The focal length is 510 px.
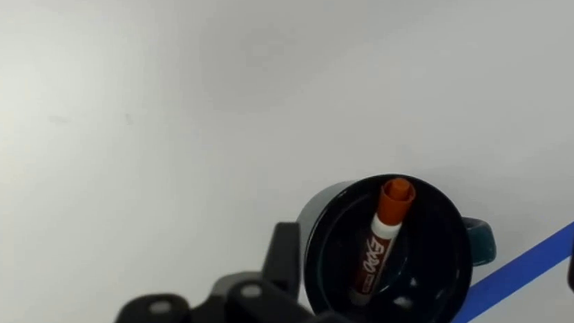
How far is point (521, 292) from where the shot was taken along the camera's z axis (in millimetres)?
394

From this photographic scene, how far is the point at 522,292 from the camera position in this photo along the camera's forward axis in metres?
0.394

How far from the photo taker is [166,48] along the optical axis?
367 mm

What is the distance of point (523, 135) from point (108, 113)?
1.033ft

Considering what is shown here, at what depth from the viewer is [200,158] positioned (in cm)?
36.8

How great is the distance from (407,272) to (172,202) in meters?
0.172

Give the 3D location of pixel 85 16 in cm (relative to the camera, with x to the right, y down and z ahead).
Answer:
(-13.4, -9.7, 36.1)

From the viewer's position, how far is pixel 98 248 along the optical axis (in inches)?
14.14

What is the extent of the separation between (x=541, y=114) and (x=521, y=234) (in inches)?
3.95

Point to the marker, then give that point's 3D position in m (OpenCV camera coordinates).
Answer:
(379, 243), at (0.055, 0.049, 0.294)

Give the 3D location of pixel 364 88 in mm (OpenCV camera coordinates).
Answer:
(59, -56, 383)

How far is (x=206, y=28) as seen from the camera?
0.370m

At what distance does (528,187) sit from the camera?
15.65 inches

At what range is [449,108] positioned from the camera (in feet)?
1.282

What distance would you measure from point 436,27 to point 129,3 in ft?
0.736

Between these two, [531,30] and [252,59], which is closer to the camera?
[252,59]

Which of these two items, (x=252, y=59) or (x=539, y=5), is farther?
(x=539, y=5)
